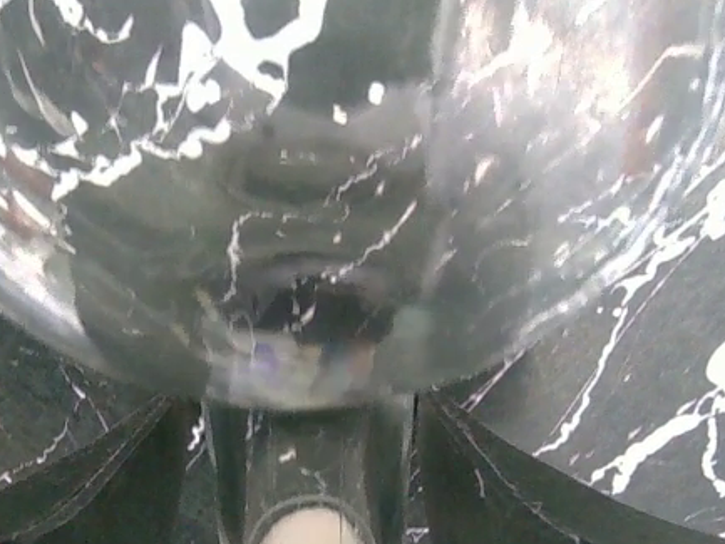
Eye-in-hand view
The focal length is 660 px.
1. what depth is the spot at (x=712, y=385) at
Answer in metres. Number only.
0.145
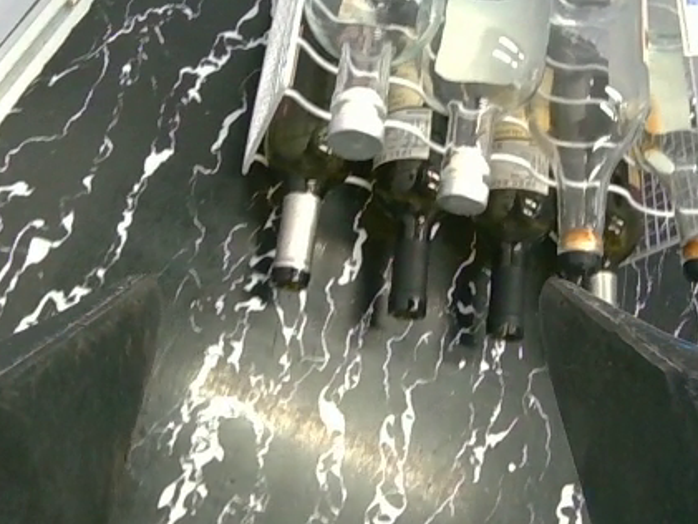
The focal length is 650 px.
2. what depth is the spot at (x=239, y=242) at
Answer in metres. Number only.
0.514
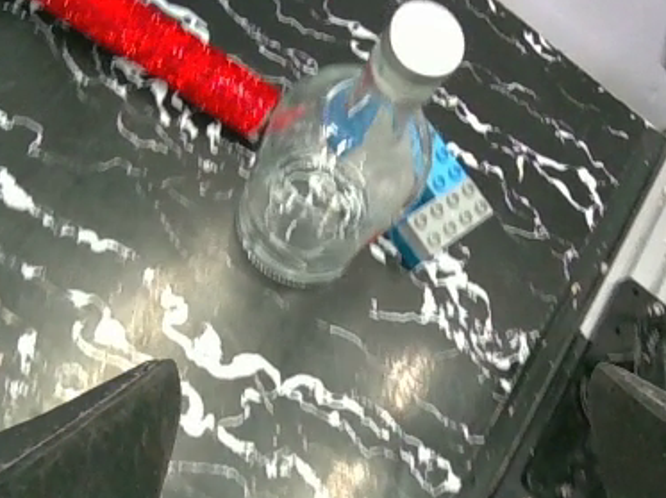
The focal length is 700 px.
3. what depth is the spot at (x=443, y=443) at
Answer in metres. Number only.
0.488
